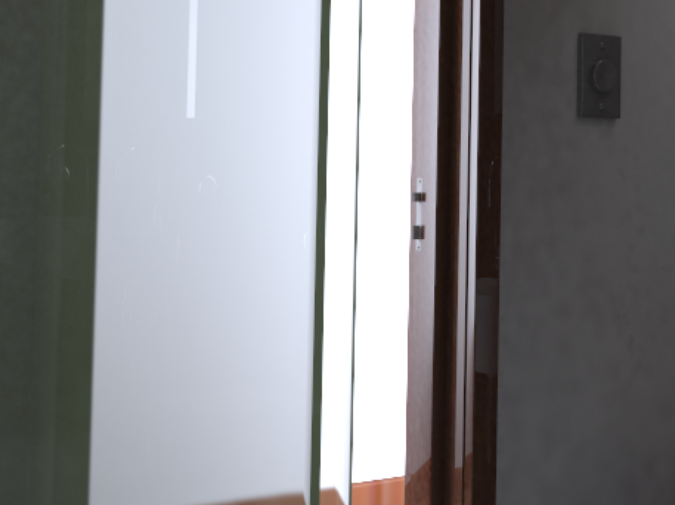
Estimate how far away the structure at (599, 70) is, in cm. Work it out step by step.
Opposite edges: (599, 34), (599, 118)
Physical size: about 16.4 cm
Apparent size = 118 - 34 = 84 px
Focal length: about 1310 px
Distance = focal length * physical size / apparent size = 1310 * 16.4 / 84 = 255.8 cm
